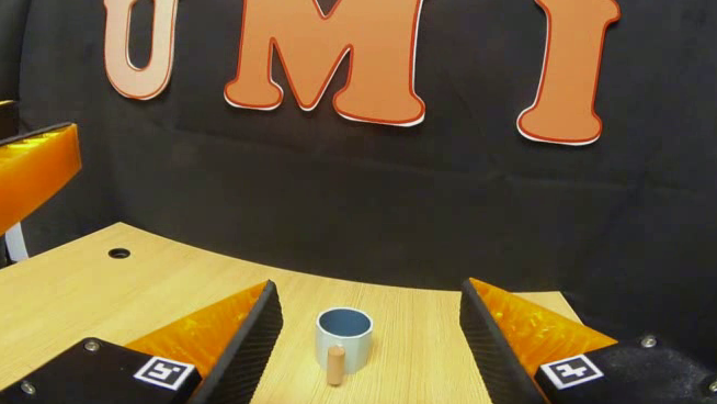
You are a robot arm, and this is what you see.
Check: the point at column 146, row 235 nearer than 40 centimeters to camera?
A. Yes B. No
B
How far into the scene is the point at column 390, row 157, counting from the camera?
A. 104.1 centimeters B. 40.8 centimeters C. 65.2 centimeters
C
I'd like the distance from the camera to the point at column 310, row 346.
A. 137.7 centimeters B. 35.5 centimeters C. 55.8 centimeters D. 87.6 centimeters
C
Tell me the distance between the camera and the point at column 89, row 10.
A. 8.1 centimeters B. 16.2 centimeters C. 32.7 centimeters D. 65.7 centimeters
D
How much distance separates the camera from the point at column 241, row 278?
A. 132.9 centimeters B. 41.8 centimeters C. 74.5 centimeters D. 237.0 centimeters
C
How far into the scene is the point at column 354, row 150, counting from the camera?
A. 65.9 centimeters B. 116.2 centimeters
A
Can you tell how far the point at column 427, row 25 is from the camera?
A. 86.2 centimeters B. 54.2 centimeters
B
